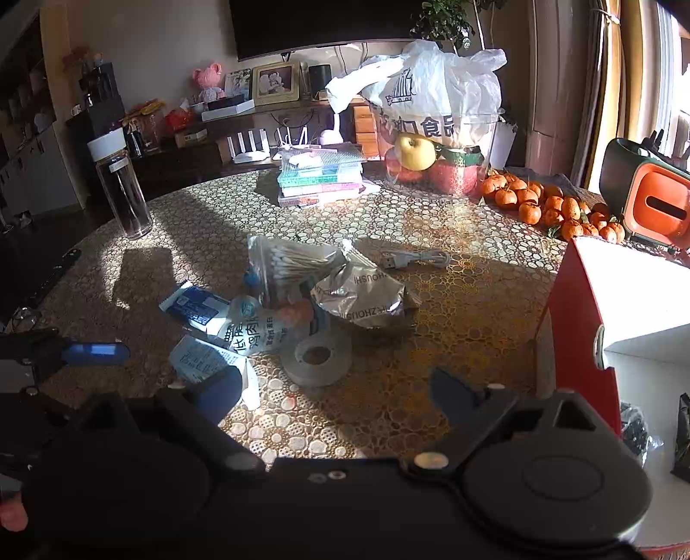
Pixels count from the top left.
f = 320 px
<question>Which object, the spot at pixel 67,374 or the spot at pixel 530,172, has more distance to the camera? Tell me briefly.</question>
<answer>The spot at pixel 530,172 is the more distant one.</answer>
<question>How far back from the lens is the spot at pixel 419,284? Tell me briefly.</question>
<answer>It's roughly 33.0 centimetres from the lens.</answer>
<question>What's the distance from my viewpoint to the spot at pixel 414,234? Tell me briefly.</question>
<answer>Somewhere near 40.8 centimetres.</answer>
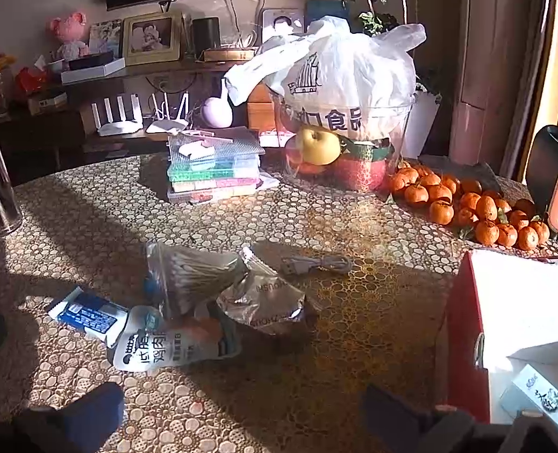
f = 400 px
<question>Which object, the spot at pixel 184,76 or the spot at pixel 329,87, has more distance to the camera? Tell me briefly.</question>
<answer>The spot at pixel 184,76 is the more distant one.</answer>
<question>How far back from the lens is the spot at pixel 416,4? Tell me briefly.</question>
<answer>It's roughly 146.7 centimetres from the lens.</answer>
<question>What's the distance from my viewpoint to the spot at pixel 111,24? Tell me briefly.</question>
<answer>Somewhere near 185.5 centimetres.</answer>
